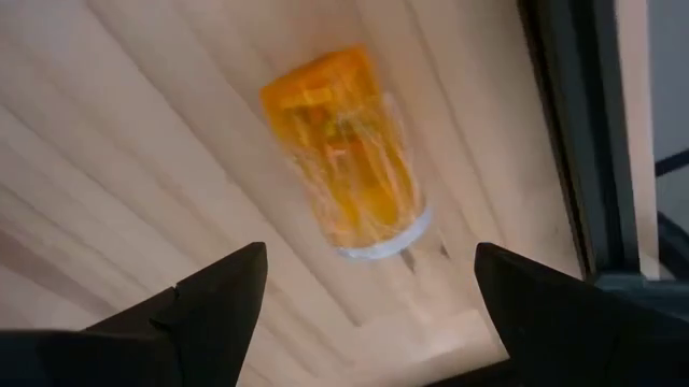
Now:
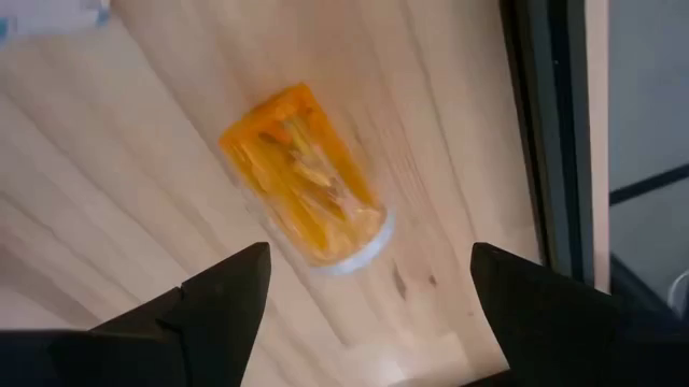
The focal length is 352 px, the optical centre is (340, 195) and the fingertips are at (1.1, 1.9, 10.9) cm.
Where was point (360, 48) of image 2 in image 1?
out of view
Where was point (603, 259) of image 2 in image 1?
[648, 223]
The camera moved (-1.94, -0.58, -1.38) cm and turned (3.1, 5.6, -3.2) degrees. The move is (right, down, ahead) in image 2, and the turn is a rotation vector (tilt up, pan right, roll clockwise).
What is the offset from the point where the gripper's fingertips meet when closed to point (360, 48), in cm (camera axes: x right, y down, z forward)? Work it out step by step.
In image 1: out of view, so can't triangulate
Depth ~ 13.9 cm
Right of the camera = (x - centre x) * depth / focal length = (360 - 340) * 13.9 / 352 = 0.8 cm
Down from the camera = (y - centre y) * depth / focal length = (48 - 195) * 13.9 / 352 = -5.8 cm
From the fingertips = (right, down, depth) - fingertips = (0.8, -5.8, 13.9) - (1.1, 1.9, 10.9) = (-0.3, -7.7, 3.0) cm
If I closed now, would that point be between the fingertips? no
